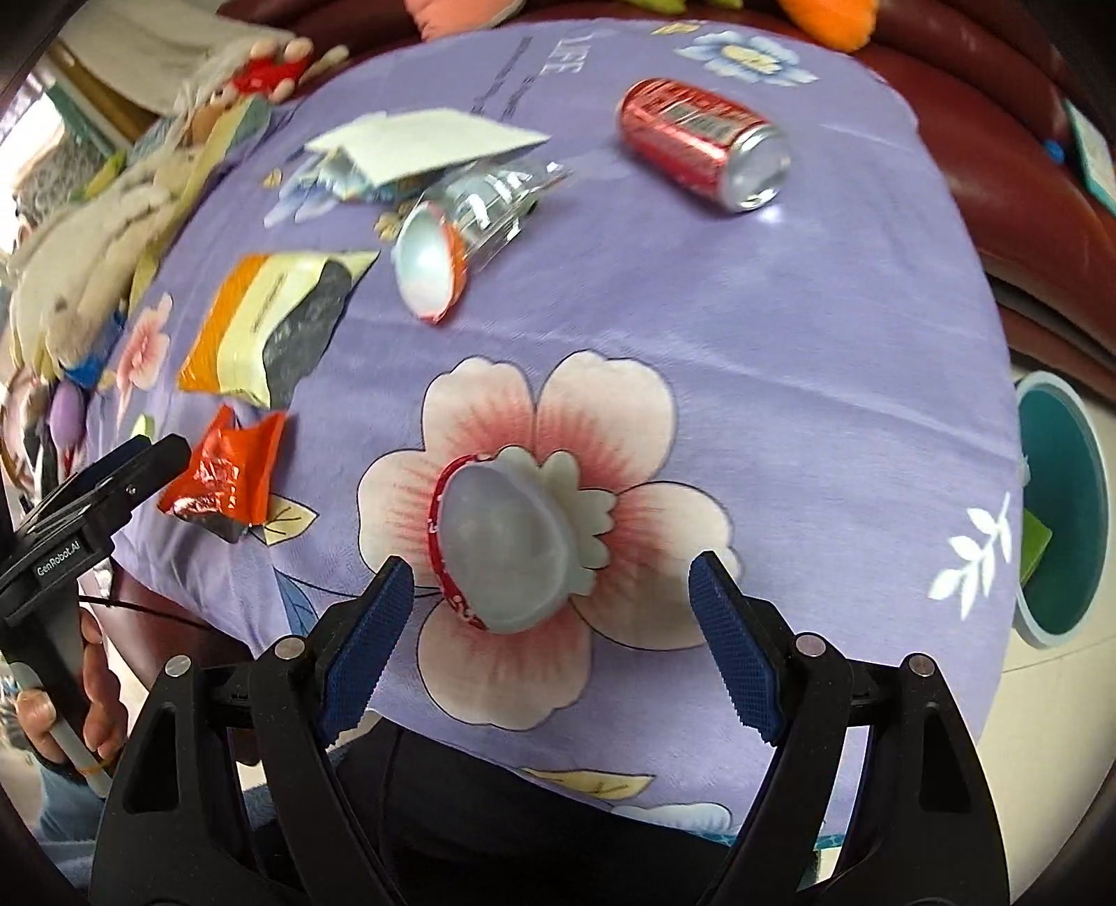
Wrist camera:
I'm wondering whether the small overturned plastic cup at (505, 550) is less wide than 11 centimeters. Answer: yes
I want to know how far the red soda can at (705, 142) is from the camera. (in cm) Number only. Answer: 15.9
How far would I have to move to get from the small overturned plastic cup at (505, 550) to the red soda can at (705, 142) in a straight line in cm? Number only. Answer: 20.8
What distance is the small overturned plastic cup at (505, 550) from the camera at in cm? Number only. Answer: 15.7
